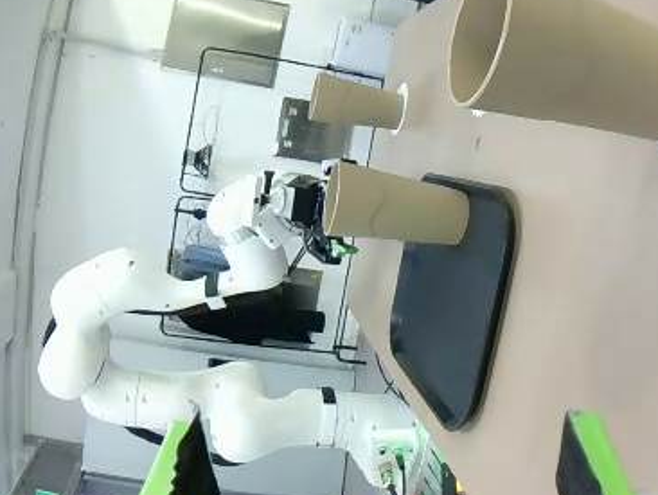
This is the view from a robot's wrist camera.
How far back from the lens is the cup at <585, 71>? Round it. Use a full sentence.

The z-distance from the camera to the cup at <585, 71> is 0.3 m.

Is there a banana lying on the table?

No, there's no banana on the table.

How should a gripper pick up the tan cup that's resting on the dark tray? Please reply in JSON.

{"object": "tan cup on the dark tray", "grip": "hold it gently around the sides", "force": "light, so the wall isn't crushed", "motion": "lift straight up off the tray before moving sideways", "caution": "keep clear of the other robot arm close by"}

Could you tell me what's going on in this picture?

In a view turned on its side, a white robot arm reaches toward a tan cup on a dark tray, with more tan cups on the table around it and a rack against the wall behind.

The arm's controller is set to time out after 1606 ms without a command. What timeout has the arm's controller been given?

1606 ms

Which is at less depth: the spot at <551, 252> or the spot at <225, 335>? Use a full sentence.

Between the spot at <551, 252> and the spot at <225, 335>, the one more in the foreground is the spot at <551, 252>.

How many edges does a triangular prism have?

Nine edges

